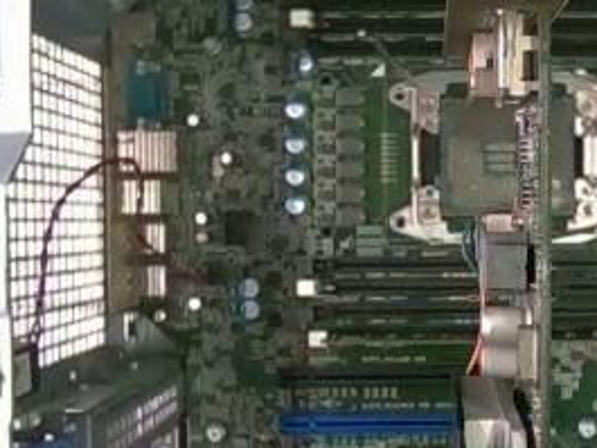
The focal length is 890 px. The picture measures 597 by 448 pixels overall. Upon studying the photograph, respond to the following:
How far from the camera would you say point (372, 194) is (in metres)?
0.391

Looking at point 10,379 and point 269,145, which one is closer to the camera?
point 10,379

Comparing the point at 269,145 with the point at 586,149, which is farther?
the point at 269,145

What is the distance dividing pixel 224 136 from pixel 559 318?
0.167m

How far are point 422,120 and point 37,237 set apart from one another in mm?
172

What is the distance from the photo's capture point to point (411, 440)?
38.8 centimetres

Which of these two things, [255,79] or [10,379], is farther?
[255,79]

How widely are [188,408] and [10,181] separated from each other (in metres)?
0.175

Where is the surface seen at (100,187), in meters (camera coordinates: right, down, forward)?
(-0.076, -0.014, 0.368)

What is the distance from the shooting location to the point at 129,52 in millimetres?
395

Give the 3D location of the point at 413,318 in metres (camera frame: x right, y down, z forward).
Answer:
(0.050, 0.041, 0.386)

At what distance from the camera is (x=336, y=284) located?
390mm

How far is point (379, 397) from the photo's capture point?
0.389 metres

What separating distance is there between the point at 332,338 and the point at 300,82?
113mm

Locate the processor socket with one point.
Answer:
[508,156]

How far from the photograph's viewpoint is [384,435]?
39.0 centimetres

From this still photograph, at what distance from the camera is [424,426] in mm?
385

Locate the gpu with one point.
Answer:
[512, 350]

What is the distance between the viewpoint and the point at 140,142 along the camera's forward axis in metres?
0.378
